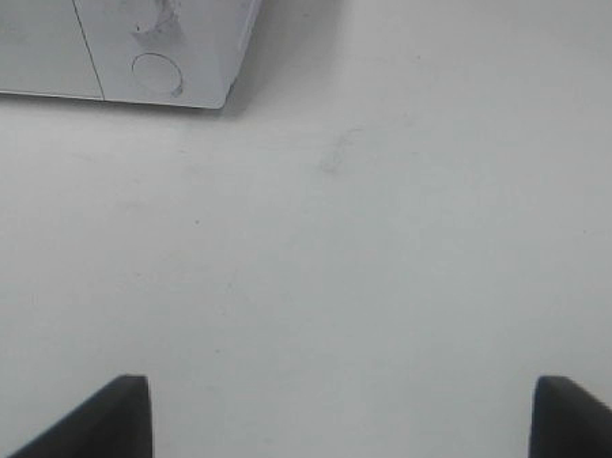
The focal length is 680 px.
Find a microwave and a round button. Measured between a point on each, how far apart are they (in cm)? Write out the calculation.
Microwave: at (119, 23), depth ≈ 45.0 cm
Round button: at (155, 71), depth ≈ 49.7 cm
Gap across the image ≈ 2.2 cm
Depth gap = 49.7 - 45.0 = 4.7 cm
Distance = sqrt(gap across the image^2 + depth gap^2) = sqrt(2.2^2 + 4.7^2) = 5.2 cm
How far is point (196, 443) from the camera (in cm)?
36.4
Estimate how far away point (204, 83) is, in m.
0.503
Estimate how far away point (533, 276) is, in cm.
44.1
